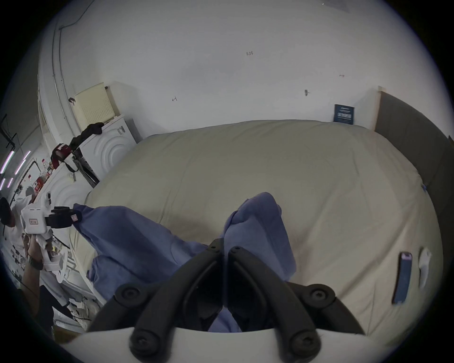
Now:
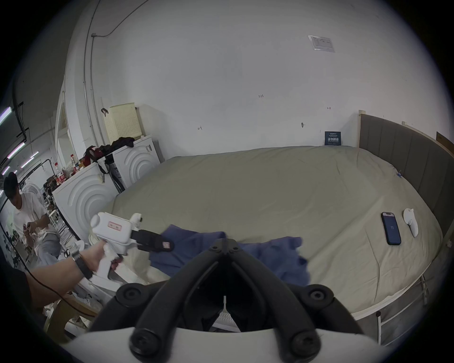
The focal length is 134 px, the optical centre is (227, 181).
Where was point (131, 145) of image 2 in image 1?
[99, 132]
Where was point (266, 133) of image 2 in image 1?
[257, 102]
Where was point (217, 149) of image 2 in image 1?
[197, 123]
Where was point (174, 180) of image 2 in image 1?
[137, 173]
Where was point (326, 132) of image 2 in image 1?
[336, 106]
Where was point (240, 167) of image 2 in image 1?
[216, 152]
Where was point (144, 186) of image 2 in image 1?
[111, 180]
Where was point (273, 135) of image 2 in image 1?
[267, 104]
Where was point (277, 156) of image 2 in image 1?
[270, 134]
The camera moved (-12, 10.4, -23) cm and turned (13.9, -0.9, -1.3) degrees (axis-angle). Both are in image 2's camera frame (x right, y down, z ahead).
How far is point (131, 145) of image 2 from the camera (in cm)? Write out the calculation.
Match in image 1: (99, 132)
Lens distortion: too large to triangulate
Depth by eye: about 107.7 cm
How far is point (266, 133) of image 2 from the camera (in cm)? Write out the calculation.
Match in image 1: (257, 102)
Lens distortion: too large to triangulate
Depth by eye: about 114.0 cm
